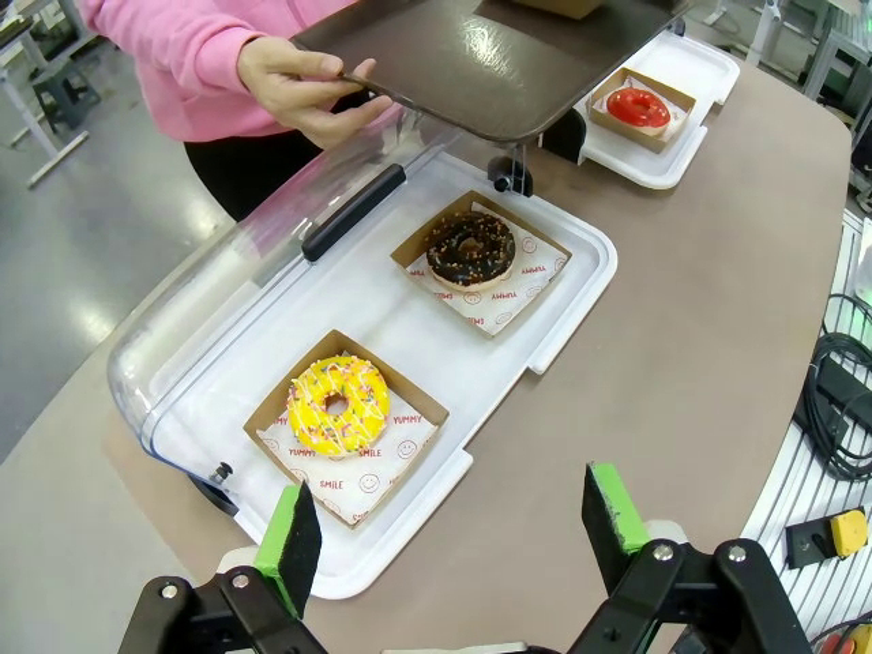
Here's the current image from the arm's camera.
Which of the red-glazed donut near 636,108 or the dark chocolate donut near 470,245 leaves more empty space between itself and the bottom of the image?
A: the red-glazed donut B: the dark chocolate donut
A: the red-glazed donut
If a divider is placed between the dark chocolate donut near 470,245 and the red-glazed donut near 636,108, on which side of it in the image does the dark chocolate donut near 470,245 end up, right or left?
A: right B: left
B: left
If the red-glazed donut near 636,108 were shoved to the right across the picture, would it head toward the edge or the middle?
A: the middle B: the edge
B: the edge
